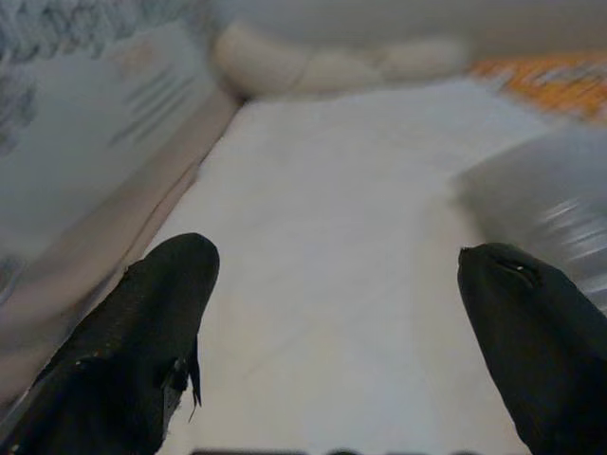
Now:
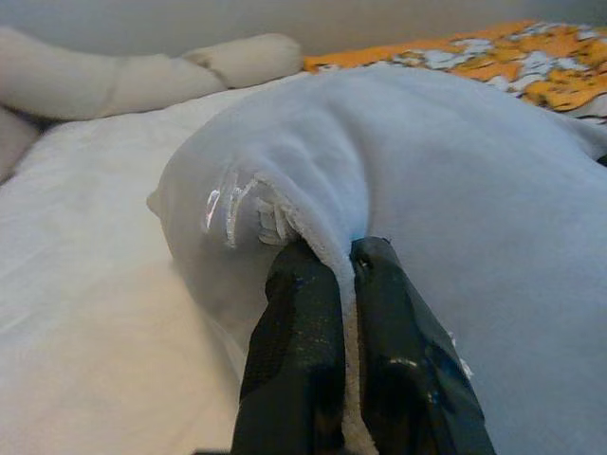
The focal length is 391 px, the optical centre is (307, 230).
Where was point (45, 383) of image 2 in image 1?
[270, 257]
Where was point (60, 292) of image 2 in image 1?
[272, 209]
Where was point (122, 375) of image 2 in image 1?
[319, 263]
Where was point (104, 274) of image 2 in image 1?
[301, 204]
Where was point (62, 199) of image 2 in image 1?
[265, 152]
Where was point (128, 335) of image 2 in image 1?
[321, 242]
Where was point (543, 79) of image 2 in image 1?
out of view
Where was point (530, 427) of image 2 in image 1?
out of view
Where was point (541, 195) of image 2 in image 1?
out of view
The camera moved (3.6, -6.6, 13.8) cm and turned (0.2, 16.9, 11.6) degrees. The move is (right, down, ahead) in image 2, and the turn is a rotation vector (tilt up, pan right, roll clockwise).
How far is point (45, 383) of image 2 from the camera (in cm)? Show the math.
Same point in image 1: (270, 257)
Lens distortion: small
Without the rotation = (270, 257) rotated by (-0.2, -16.9, -11.6) degrees = (154, 280)
Parallax in x = 154 - 45 = 109 px
Pixels from centre = 154 - 307 = -153 px
Depth = (focal length * move right - pixels from centre * move ahead) / parallax = (391 * 3.6 - (-153) * 13.8) / 109 = (1407.6 - (-2111.4)) / 109 = 3519 / 109 = 32.3 cm
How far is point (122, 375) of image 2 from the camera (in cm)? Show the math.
Same point in image 1: (319, 263)
Lens distortion: small
Without the rotation = (319, 263) rotated by (-0.2, -16.9, -11.6) degrees = (209, 274)
Parallax in y = 274 - 375 = -101 px
Pixels from centre = 274 - 230 = 44 px
Depth = (focal length * move down - pixels from centre * move ahead) / parallax = (391 * (-6.6) - 44 * 13.8) / (-101) = (-2580.6 - 607.2) / (-101) = -3187.8 / (-101) = 31.6 cm
